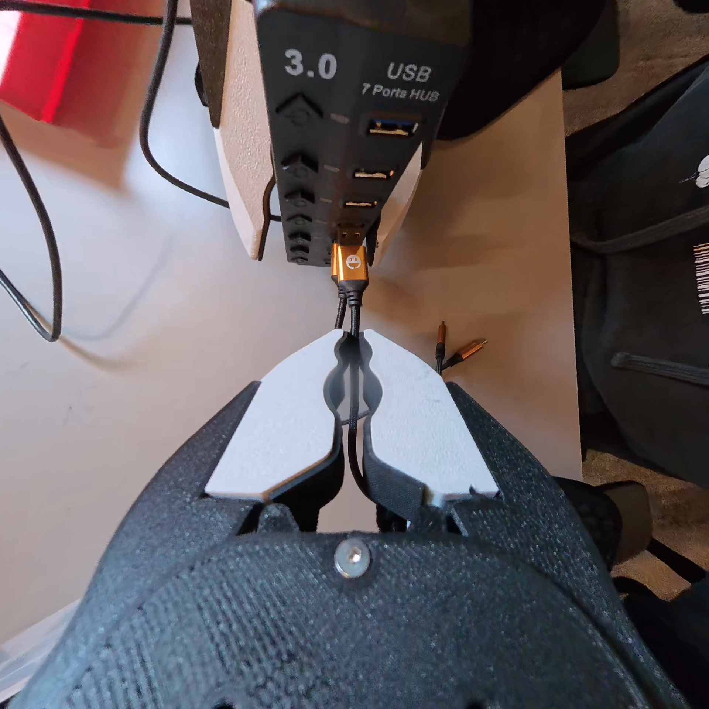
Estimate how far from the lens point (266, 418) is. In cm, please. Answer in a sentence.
The distance between the lens and point (266, 418) is 8.2 cm.
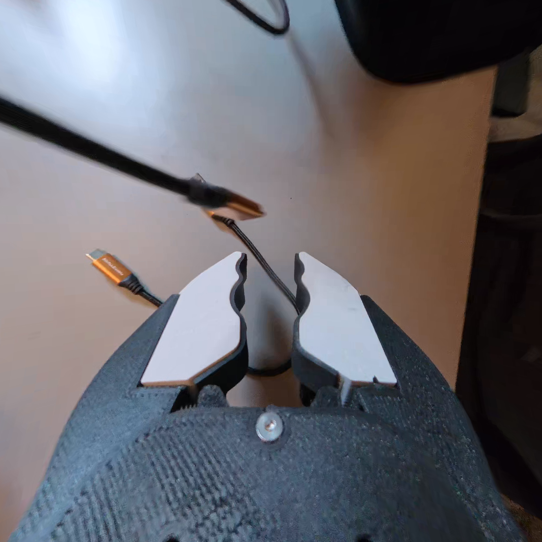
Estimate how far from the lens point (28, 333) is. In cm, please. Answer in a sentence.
The distance between the lens and point (28, 333) is 14.5 cm.
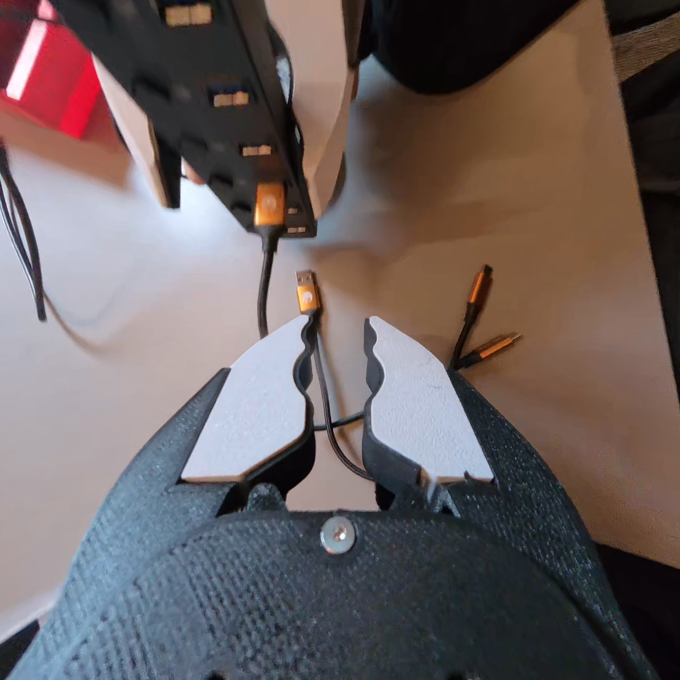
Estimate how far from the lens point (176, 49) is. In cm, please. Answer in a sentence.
The distance between the lens and point (176, 49) is 7.8 cm.
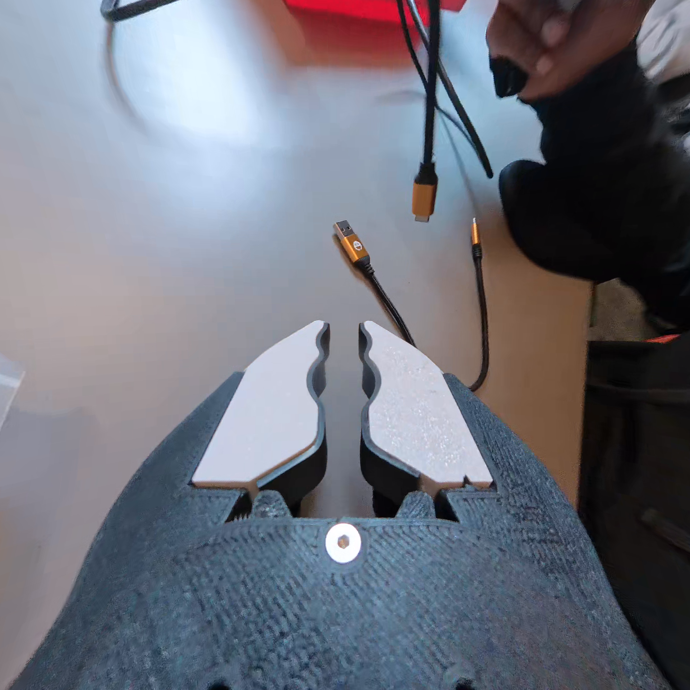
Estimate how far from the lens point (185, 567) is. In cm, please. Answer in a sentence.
The distance between the lens and point (185, 567) is 4.7 cm.
